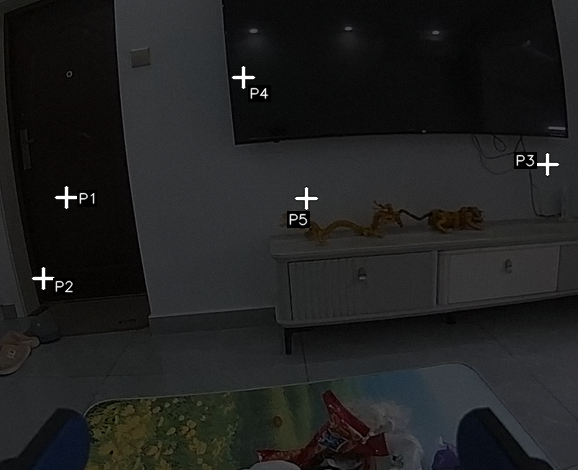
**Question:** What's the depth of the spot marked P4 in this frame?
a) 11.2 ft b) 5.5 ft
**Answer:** b

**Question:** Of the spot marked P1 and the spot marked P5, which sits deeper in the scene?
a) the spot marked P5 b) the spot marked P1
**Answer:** b

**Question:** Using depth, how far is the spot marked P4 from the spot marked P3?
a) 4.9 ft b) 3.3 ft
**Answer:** a

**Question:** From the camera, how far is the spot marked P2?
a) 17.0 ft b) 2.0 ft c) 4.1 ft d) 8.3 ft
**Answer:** d

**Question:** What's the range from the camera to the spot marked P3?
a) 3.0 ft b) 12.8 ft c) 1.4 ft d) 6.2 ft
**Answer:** d

